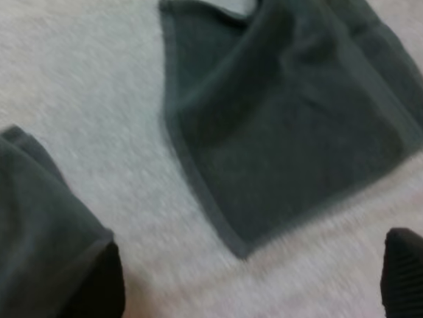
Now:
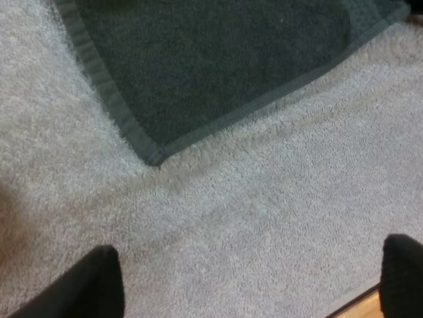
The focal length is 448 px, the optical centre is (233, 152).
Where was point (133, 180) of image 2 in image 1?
[228, 271]
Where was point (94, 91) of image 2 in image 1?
[199, 205]
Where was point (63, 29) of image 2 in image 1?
[178, 163]
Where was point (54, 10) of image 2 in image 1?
[172, 150]
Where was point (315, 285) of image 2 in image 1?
out of view
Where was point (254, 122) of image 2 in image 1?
[323, 220]
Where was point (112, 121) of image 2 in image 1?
[212, 226]
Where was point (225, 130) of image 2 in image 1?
[299, 228]
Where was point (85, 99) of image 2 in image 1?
[192, 211]
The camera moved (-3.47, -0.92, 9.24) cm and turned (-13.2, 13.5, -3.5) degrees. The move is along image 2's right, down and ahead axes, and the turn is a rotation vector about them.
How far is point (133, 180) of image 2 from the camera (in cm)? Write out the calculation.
Match in image 1: (228, 271)
Lens distortion: small
With the camera's turn undone = (228, 271) rotated by (13.2, -13.5, 3.5) degrees = (118, 163)
Disparity in y = 163 - 180 = -17 px
Pixels from centre = 163 - 152 = 11 px
Depth = (focal length × move down - pixels from centre × move ahead) / disparity = (448 × (-0.92) - 11 × 9.24) / (-17) = (-412.16 - 101.64) / (-17) = -513.8 / (-17) = 30.2 cm
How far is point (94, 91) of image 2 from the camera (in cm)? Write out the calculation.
Match in image 1: (199, 205)
Lens distortion: small
With the camera's turn undone = (199, 205) rotated by (13.2, -13.5, 3.5) degrees = (88, 95)
Disparity in x = 88 - 94 = -6 px, too small to triangulate
Estimated depth ≈ 30.8 cm
